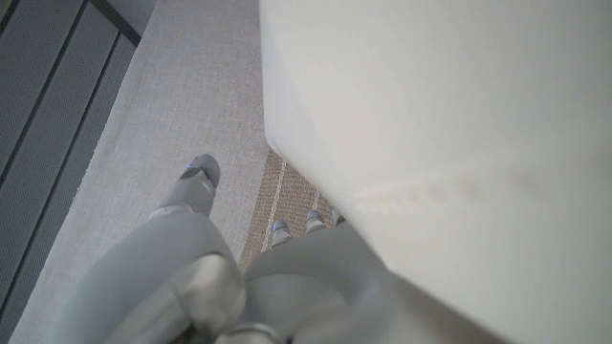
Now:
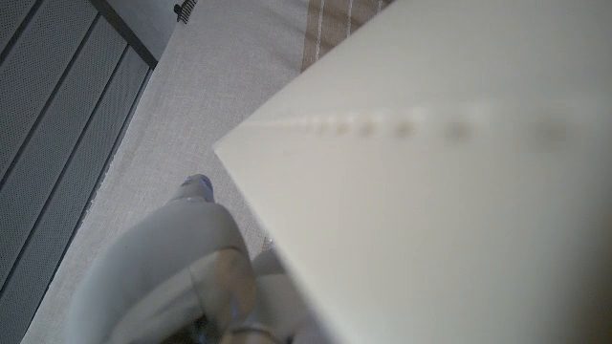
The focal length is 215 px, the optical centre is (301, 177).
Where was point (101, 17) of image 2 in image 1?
[89, 3]
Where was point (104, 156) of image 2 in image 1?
hidden
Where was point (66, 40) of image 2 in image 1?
[53, 29]
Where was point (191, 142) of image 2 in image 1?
[175, 124]
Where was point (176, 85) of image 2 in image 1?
[158, 65]
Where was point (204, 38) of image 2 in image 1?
[185, 13]
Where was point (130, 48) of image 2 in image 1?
[121, 35]
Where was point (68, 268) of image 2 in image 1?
[57, 255]
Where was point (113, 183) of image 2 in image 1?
[97, 170]
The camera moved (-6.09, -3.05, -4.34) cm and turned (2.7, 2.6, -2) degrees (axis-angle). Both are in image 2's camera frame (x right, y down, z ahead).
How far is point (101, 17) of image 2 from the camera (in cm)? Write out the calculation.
Same point in image 1: (89, 3)
Lens distortion: small, but non-square pixels can throw off triangulation
Estimated depth: about 118.5 cm
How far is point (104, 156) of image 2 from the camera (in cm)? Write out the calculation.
Same point in image 1: hidden, so can't triangulate
Estimated depth: about 125.9 cm
